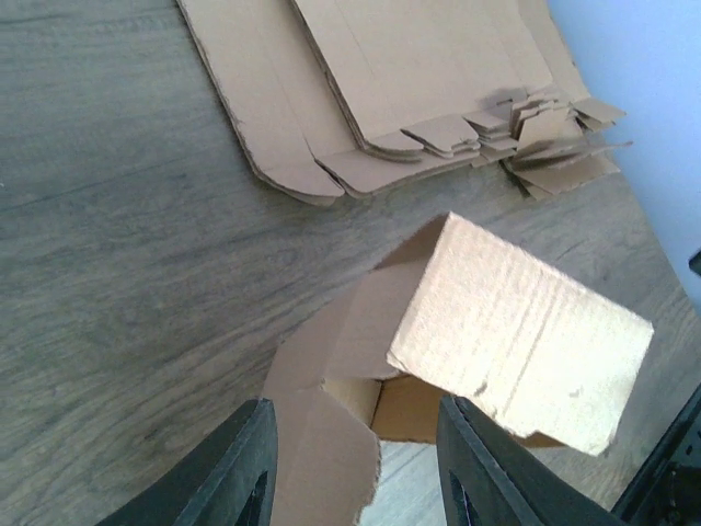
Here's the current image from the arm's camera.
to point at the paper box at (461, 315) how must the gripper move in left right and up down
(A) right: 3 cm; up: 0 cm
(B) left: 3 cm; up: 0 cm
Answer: (A)
